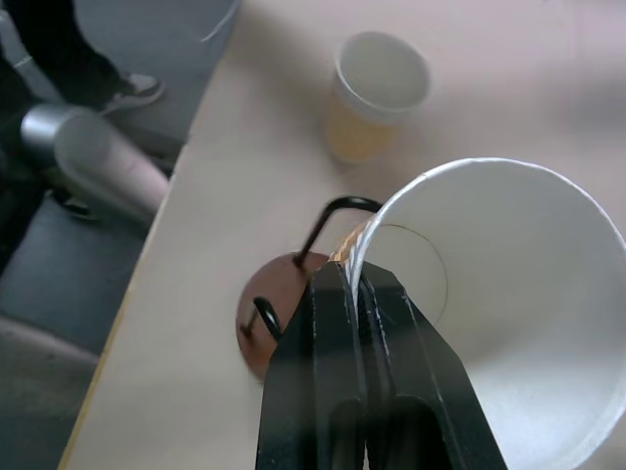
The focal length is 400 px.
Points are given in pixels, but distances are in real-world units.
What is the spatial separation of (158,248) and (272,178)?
0.355ft

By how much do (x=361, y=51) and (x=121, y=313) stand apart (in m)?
0.262

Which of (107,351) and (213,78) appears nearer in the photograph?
(107,351)

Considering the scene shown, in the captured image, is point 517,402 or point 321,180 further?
point 321,180

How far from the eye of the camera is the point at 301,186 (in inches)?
13.36

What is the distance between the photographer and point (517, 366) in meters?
0.112

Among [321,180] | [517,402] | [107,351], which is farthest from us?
[321,180]

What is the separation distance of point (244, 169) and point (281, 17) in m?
0.184

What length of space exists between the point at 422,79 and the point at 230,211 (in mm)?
179

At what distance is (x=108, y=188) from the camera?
1.456ft

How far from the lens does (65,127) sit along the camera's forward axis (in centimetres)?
39.9

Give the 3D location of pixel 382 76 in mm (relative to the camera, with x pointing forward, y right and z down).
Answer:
(320, 56, -127)

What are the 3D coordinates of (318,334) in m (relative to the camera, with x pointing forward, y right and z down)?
(0.065, 0.001, 0.016)

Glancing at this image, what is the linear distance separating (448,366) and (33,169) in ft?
1.482

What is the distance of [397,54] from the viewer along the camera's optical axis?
0.310 meters

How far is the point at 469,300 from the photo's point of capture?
0.458ft

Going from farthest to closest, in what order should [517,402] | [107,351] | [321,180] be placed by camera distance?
[321,180]
[107,351]
[517,402]

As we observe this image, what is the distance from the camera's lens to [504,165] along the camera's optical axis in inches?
3.28

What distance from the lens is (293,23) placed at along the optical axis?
1.328 ft

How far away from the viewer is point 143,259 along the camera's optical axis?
0.951 feet

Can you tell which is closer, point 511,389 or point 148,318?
point 511,389

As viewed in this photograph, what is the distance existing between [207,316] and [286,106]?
201 mm

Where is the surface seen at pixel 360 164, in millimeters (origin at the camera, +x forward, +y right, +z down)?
(359, 42, -63)
